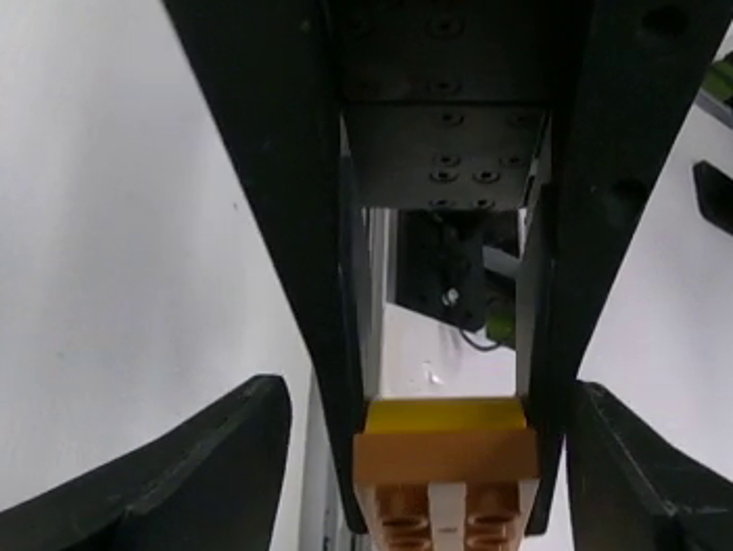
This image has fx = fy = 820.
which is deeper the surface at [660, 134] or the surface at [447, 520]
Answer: surface at [447, 520]
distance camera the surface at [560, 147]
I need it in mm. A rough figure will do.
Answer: 137
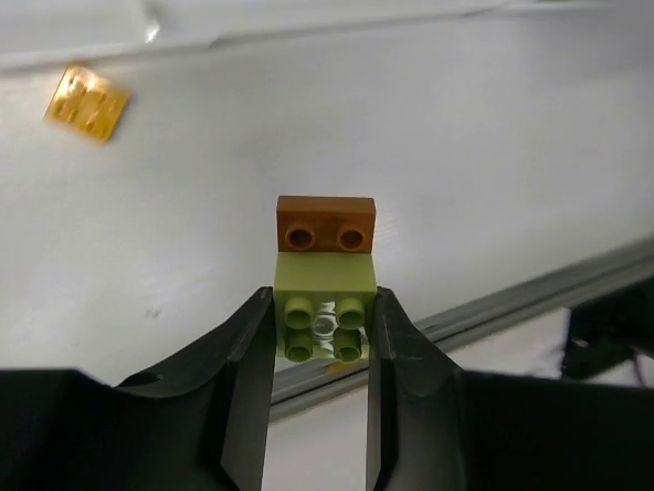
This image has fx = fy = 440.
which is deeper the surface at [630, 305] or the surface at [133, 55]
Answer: surface at [630, 305]
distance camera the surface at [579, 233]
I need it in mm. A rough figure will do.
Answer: 442
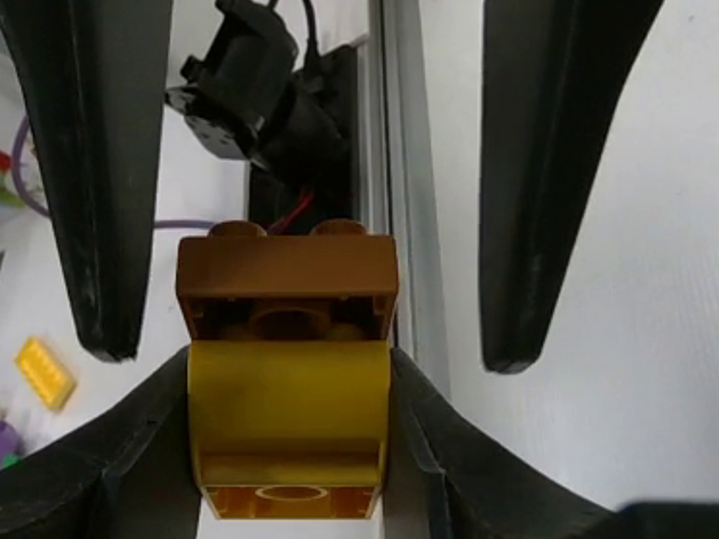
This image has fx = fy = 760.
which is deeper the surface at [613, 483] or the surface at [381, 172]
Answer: surface at [381, 172]
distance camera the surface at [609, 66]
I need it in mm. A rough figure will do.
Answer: 89
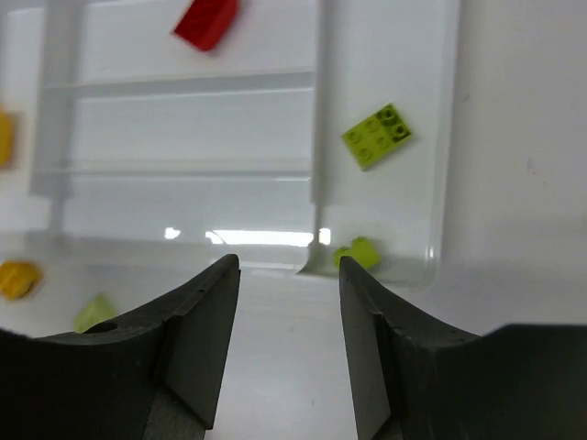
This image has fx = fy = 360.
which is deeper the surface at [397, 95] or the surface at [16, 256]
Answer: surface at [16, 256]
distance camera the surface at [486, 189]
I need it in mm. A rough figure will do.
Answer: 281
